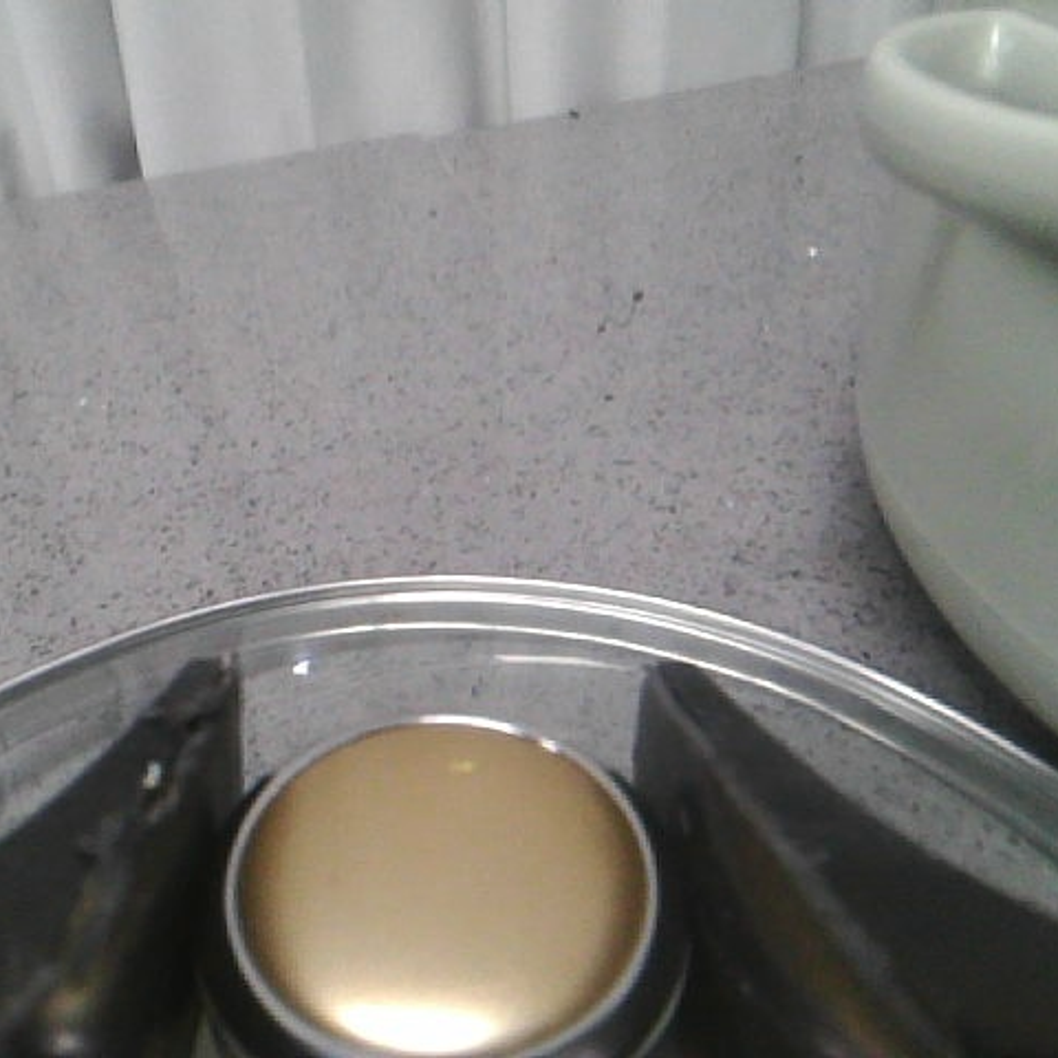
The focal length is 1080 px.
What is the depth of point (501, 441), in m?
0.304
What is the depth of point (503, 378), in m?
0.334
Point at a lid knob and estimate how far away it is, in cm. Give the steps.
Location: (441, 880)
Opposite edges: (223, 887), (664, 887)
Span in pixels = 664 - 223 = 441 px
Physical span ~ 3.5 cm
Distance from the camera = focal length * physical span / span in pixels = 1080 * 3.5 / 441 = 8.6 cm
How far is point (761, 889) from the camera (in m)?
0.080
